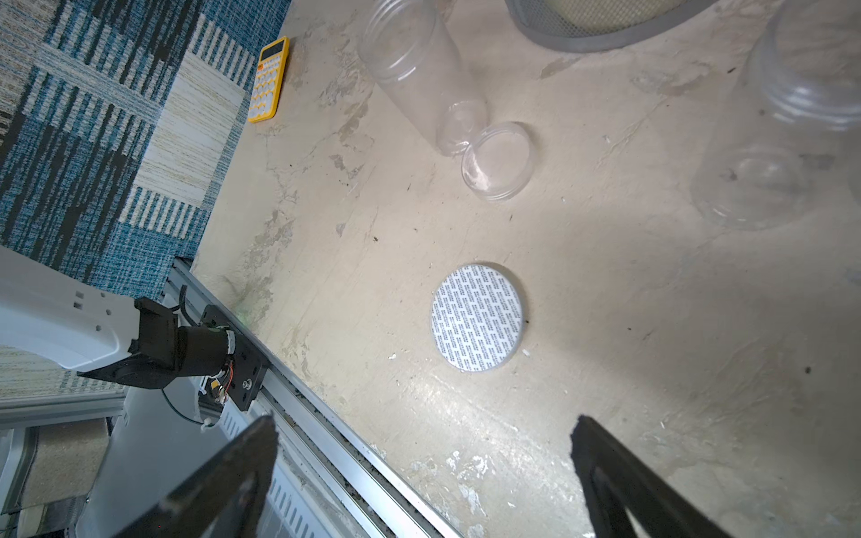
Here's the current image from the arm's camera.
To place the yellow calculator at the round lid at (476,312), the robot would have to move it horizontally to the right in the image.
Pushing the round lid to the yellow calculator moves it, in depth from the camera, farther
The vertical direction in the picture that takes the yellow calculator to the round lid is down.
